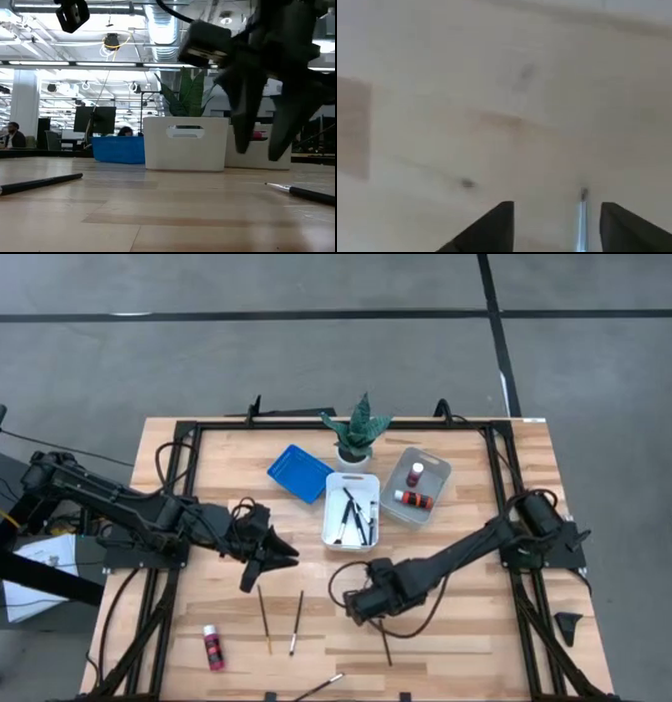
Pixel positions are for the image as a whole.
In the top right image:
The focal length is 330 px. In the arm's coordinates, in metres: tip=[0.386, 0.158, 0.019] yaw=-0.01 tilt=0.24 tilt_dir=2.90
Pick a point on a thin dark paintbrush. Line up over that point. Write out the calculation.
Thin dark paintbrush: at (580, 248)
Going straight down, the gripper lands at: (569, 183)
Gap right in the image ≈ 0.006 m
Gap up in the image ≈ -0.031 m
Image right, in the arm's axes = (cos(yaw), sin(yaw)) = (cos(-0.01), sin(-0.01)) = (1.000, -0.010)
Image up, in the arm's axes = (-sin(yaw), cos(yaw)) = (0.010, 1.000)
Move = gap right × image right + gap up × image up = 0.006 × (1.000, -0.010) + (-0.031) × (0.010, 1.000) = (0.006, -0.031) m
Goal = tip + move = (0.386, 0.158) + (0.006, -0.031) = (0.392, 0.127) m
Length of the move = √(0.006² + (-0.031)²) = 0.032 m
Lined up before the move (within 0.02 m)? 0.032 ≥ 0.02, so no
